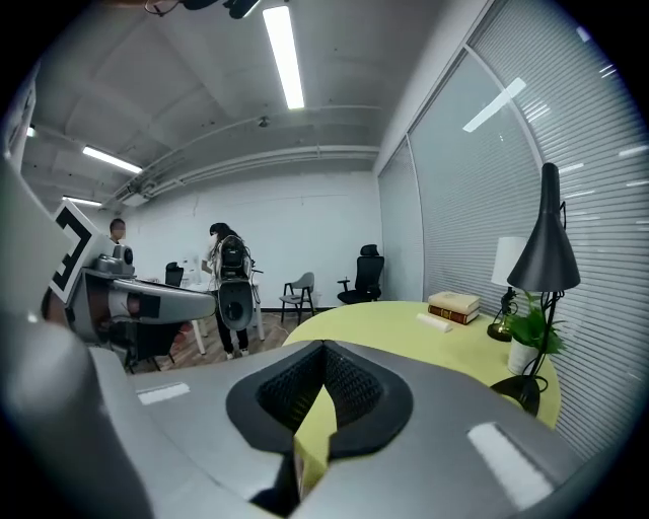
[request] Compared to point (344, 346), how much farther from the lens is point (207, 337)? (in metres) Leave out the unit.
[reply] 1.65
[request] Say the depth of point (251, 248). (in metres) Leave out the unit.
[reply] 2.76
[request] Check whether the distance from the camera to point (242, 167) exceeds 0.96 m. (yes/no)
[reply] yes
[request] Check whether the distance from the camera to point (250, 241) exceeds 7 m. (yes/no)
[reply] no
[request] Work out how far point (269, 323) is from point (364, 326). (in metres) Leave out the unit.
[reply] 2.09
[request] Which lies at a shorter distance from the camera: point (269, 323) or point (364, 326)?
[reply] point (364, 326)
